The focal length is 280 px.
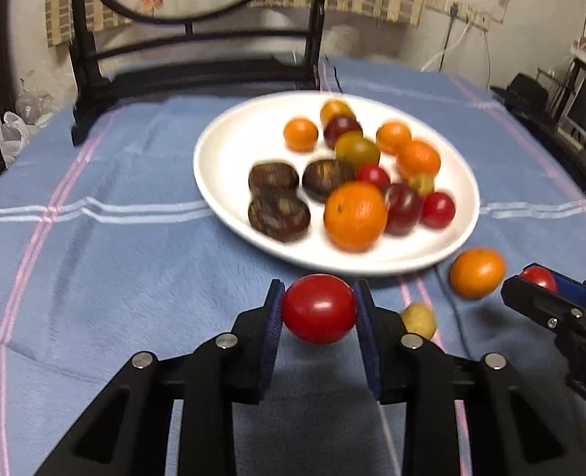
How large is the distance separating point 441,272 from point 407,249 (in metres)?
0.034

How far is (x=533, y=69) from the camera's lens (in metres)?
0.822

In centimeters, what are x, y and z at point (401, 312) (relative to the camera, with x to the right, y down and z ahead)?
(7.0, 5.0, 17.2)

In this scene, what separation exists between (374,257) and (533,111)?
117.1 centimetres

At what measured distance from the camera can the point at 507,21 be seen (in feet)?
2.232

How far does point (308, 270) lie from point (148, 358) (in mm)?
131

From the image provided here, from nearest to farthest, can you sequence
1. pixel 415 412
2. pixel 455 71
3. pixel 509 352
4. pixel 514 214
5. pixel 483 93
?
pixel 415 412 → pixel 509 352 → pixel 514 214 → pixel 483 93 → pixel 455 71

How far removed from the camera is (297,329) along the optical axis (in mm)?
103

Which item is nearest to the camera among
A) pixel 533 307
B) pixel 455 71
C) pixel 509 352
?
pixel 533 307

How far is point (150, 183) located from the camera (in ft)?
0.777

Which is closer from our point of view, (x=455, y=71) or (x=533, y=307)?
(x=533, y=307)

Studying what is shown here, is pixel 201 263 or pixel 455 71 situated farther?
pixel 455 71

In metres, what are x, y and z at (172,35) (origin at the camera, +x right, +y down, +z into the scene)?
(-0.169, -0.262, 0.276)

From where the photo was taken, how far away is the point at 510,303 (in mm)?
113

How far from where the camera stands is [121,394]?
5.7 cm

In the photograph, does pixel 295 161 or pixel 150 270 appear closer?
pixel 150 270

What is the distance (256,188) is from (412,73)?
543 mm

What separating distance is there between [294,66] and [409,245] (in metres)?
0.291

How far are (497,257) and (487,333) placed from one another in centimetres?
5.6

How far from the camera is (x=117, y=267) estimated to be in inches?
7.00

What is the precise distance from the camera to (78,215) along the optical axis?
202mm

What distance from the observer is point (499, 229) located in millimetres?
221

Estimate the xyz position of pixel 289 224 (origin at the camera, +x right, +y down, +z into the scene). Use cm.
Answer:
(-0.2, -0.9, 18.1)
